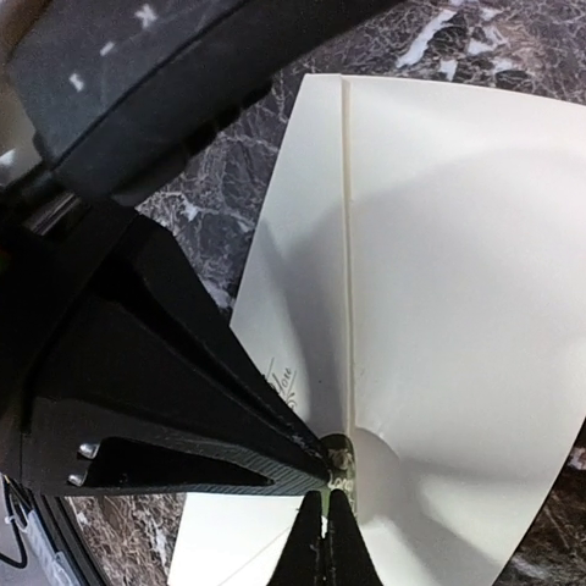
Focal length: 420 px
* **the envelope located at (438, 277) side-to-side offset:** Right by 29 millimetres.
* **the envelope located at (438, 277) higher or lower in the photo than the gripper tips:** Higher.
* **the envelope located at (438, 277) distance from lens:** 103 millimetres.
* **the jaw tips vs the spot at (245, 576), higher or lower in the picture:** Higher.
